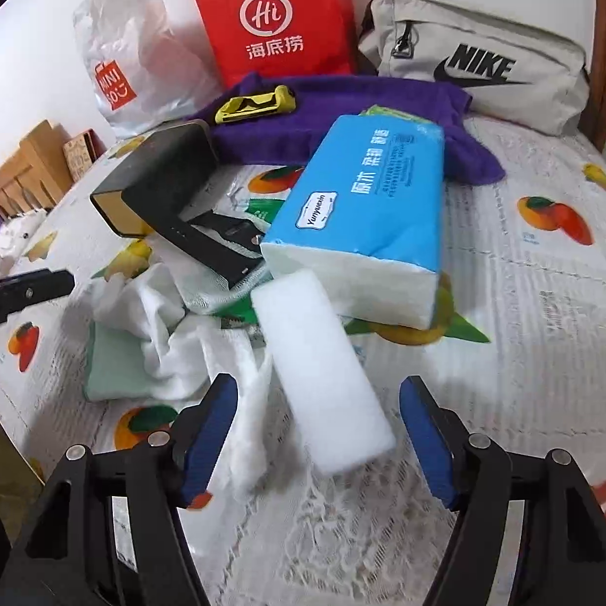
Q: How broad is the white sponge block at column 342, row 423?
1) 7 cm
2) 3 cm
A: 2)
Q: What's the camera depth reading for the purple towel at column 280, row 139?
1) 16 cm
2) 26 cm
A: 2)
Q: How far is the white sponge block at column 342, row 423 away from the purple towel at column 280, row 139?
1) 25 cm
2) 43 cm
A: 1)
